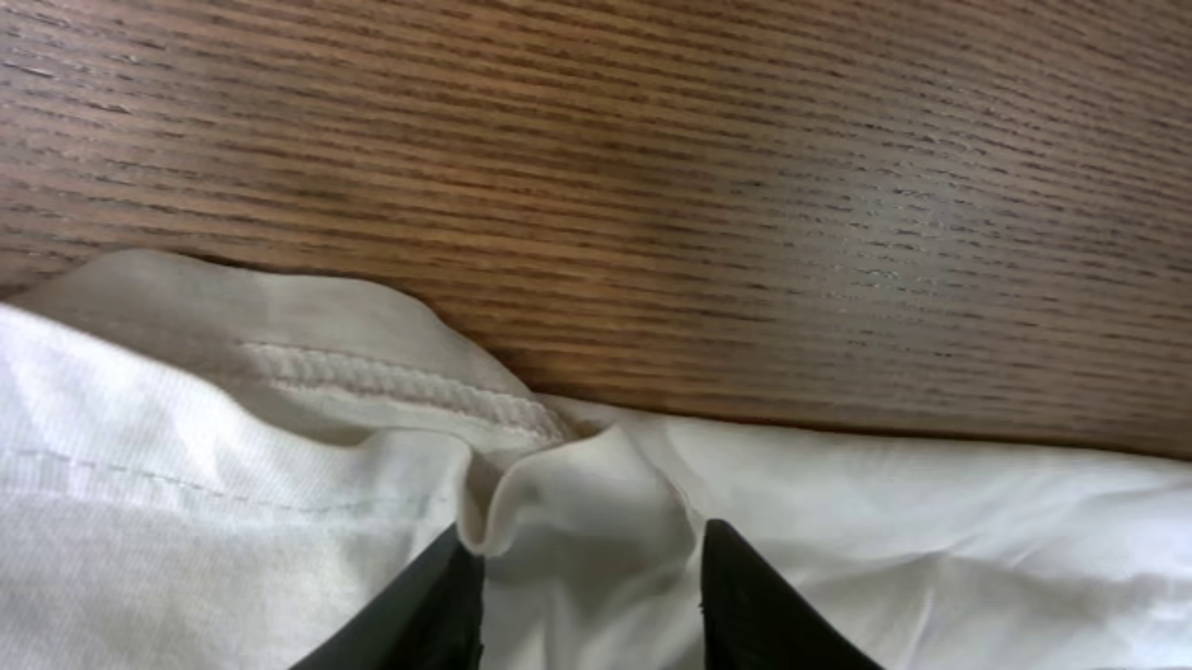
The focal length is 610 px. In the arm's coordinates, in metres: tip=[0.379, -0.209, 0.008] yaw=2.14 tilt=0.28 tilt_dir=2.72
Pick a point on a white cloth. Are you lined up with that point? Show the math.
White cloth: at (263, 427)
Spot straight below the gripper: (574, 505)
Offset right in the image ≈ -0.048 m
Offset up in the image ≈ 0.020 m
Image right, in the arm's axes = (cos(yaw), sin(yaw)) = (cos(2.14), sin(2.14)) = (-0.539, 0.842)
Image up, in the arm's axes = (-sin(yaw), cos(yaw)) = (-0.842, -0.539)
Move = offset right × image right + offset up × image up = -0.048 × (-0.539, 0.842) + 0.020 × (-0.842, -0.539) = (0.009, -0.051) m
New position = tip + move = (0.379, -0.209) + (0.009, -0.051) = (0.388, -0.260) m
Distance to move = √(0.009² + (-0.051)²) = 0.052 m
Lined up (within 0.02 m)? 0.052 ≥ 0.02, so no
